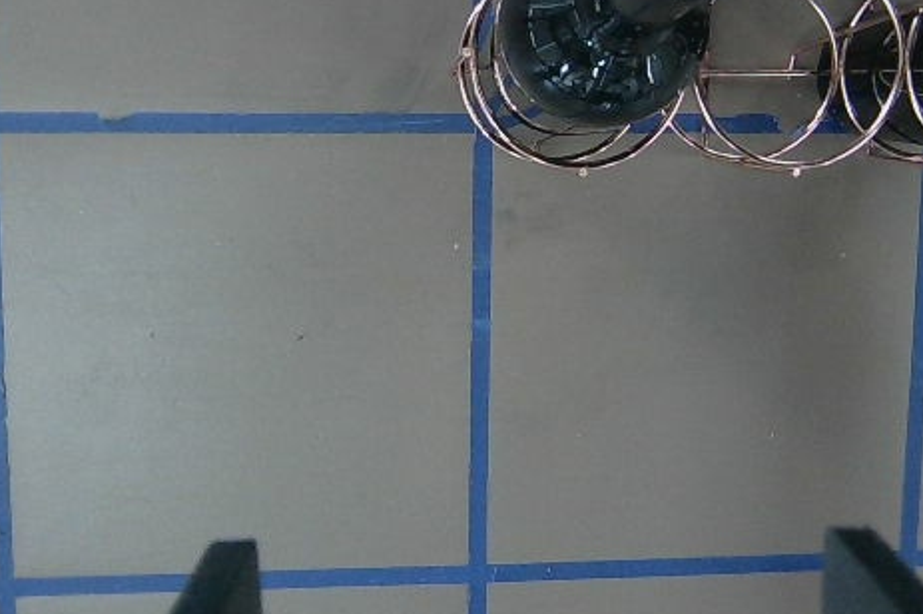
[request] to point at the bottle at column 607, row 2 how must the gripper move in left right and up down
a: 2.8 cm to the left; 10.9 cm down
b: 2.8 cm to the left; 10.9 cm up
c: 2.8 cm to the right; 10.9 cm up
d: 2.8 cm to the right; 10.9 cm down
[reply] c
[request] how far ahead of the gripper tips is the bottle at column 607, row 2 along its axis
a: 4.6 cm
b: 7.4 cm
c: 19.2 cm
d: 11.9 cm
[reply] d
